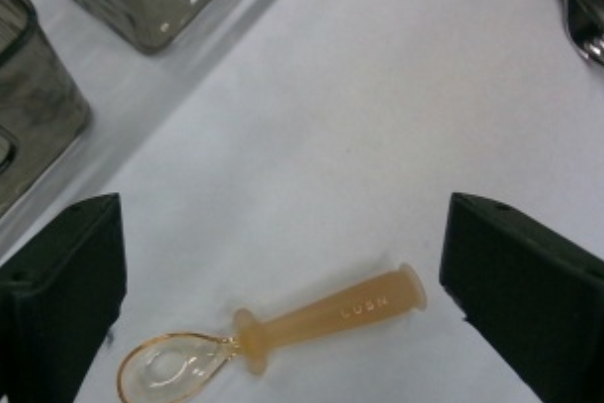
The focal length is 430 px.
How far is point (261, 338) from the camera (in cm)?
18.1
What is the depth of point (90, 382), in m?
0.175
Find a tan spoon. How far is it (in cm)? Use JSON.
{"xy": [167, 370], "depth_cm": 17.8}
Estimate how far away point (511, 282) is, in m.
0.078
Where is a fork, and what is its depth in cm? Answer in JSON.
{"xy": [597, 42], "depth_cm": 22.6}
